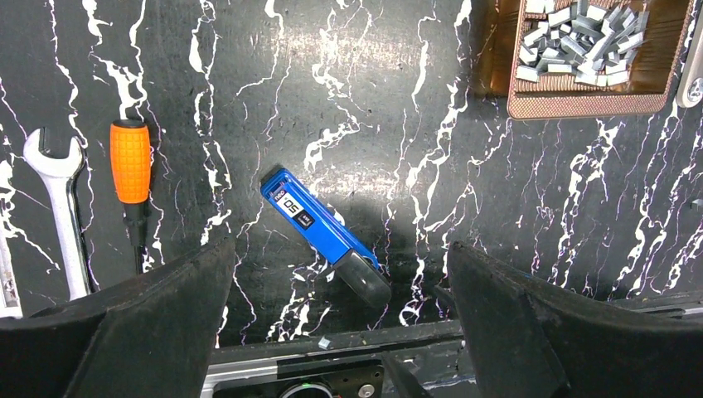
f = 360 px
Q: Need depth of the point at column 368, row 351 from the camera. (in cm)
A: Its depth is about 43.2 centimeters.
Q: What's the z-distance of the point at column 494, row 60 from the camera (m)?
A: It's about 0.341 meters away.
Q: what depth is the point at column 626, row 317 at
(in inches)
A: I'd estimate 2.8 inches.
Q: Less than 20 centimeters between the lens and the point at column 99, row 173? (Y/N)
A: N
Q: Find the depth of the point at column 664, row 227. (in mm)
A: Estimated at 508 millimeters.
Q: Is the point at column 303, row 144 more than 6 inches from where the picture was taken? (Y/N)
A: Y
